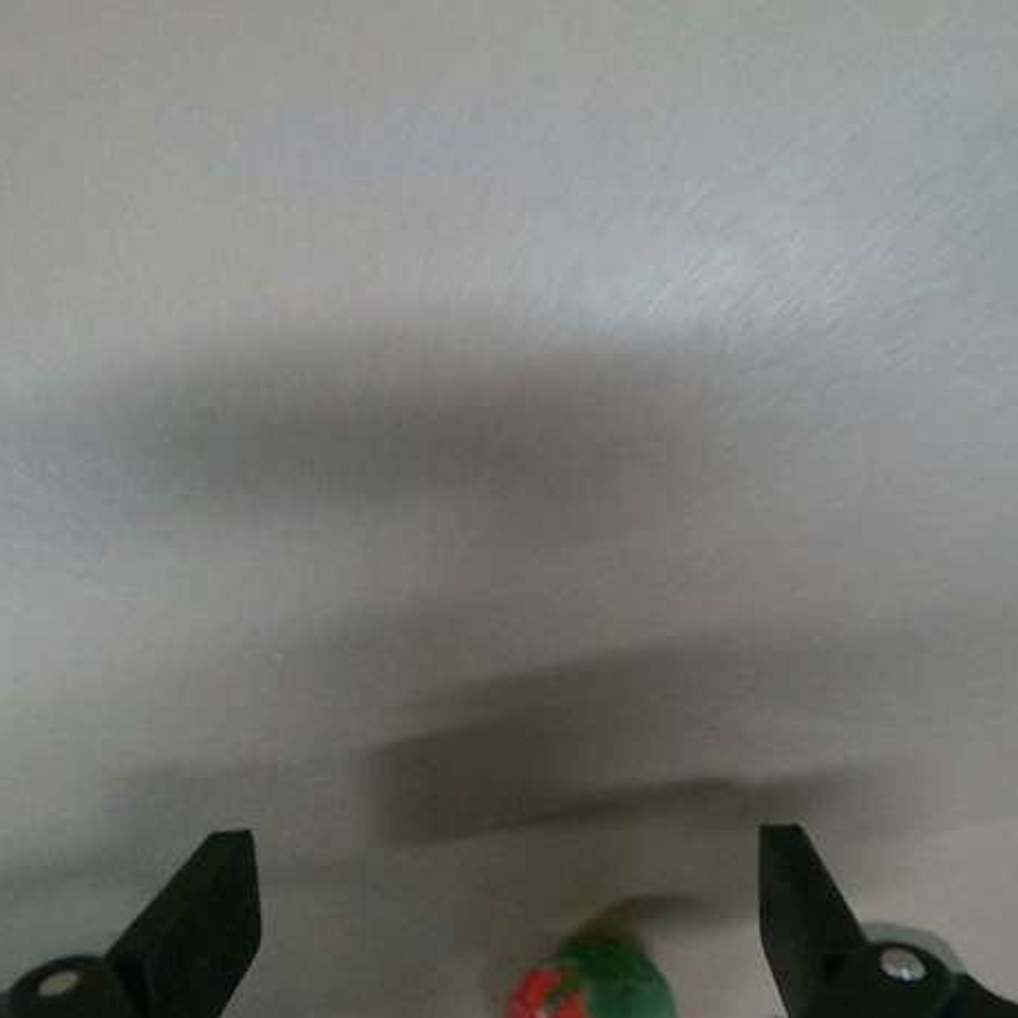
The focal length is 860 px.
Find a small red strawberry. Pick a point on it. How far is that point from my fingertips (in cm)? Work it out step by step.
Where the fingertips would meet: pixel (510, 844), depth: about 16.4 cm
Small red strawberry: pixel (597, 1003), depth: about 15.4 cm
Forward = object depth - fingertip depth = 15.4 - 16.4 = -1.0 cm
Right of the fingertips: about 1.6 cm
Down from the fingertips: about 2.6 cm
Distance = sqrt(forward^2 + right^2 + down^2) = sqrt((-1.0)^2 + 1.6^2 + 2.6^2) = 3.2 cm
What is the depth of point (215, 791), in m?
0.166
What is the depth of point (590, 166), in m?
0.144
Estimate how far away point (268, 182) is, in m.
0.145
